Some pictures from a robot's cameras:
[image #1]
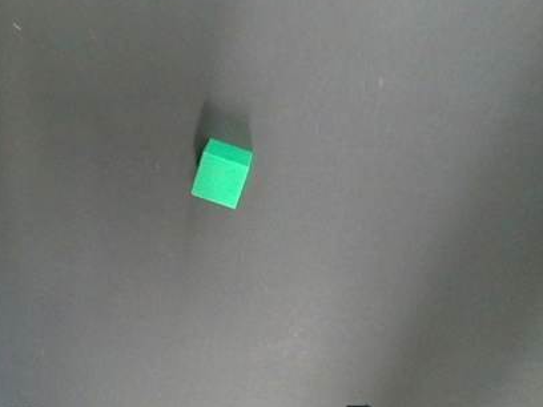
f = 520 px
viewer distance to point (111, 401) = 51.9 centimeters
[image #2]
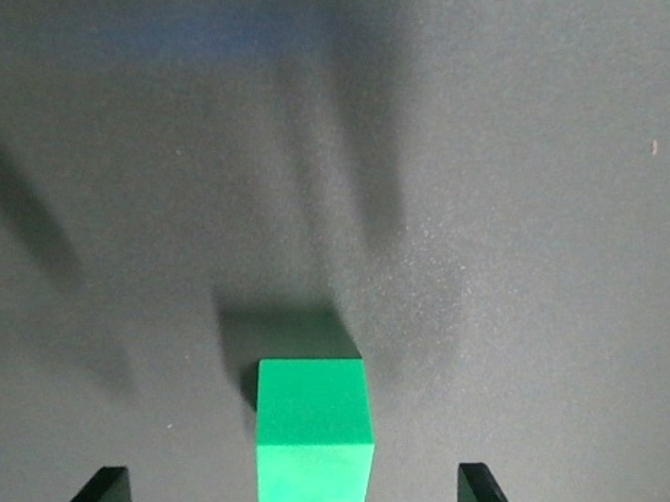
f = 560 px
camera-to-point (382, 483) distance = 23.2 centimeters
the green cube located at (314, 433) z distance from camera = 16.4 centimeters
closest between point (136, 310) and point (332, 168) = point (332, 168)
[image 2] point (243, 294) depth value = 16.6 centimeters
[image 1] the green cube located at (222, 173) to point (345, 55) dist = 11.9 centimeters
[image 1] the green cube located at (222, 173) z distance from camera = 37.8 centimeters
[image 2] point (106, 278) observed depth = 15.9 centimeters
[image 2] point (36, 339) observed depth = 17.1 centimeters
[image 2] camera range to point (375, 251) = 15.9 centimeters
